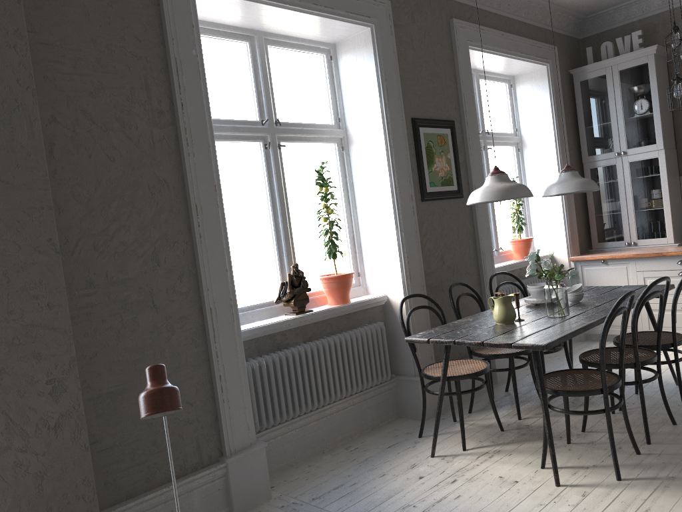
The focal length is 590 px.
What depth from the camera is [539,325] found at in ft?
11.0

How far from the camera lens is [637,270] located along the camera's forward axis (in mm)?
5460

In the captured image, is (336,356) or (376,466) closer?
(376,466)

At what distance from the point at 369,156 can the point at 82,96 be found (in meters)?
2.02

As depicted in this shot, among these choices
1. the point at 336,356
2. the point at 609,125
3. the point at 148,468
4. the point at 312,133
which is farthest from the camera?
the point at 609,125

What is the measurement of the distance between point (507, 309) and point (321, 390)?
4.13ft

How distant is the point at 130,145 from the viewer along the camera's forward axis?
2.83m

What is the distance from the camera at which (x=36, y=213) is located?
2.35 meters

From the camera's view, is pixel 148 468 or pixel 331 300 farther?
pixel 331 300

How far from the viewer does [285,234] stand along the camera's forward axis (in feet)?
12.8

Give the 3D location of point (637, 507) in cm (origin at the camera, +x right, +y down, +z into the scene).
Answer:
(121, 113, 265)

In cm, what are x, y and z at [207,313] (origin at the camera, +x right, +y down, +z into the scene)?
(-82, 29, 303)

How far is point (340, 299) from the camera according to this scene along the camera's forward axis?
13.1 feet

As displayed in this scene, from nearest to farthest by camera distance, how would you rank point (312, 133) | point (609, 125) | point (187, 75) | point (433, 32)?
point (187, 75)
point (312, 133)
point (433, 32)
point (609, 125)

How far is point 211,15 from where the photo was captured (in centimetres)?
351

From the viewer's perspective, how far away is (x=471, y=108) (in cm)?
483

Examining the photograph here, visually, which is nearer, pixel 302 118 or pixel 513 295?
pixel 513 295

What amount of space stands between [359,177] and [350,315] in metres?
1.01

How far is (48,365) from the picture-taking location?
7.69 ft

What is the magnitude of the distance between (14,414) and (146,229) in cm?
100

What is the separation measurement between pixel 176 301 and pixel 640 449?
2.61 metres

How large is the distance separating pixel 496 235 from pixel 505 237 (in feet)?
22.9

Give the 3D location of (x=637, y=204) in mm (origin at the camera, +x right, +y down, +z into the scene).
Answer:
(2676, -510, 5833)
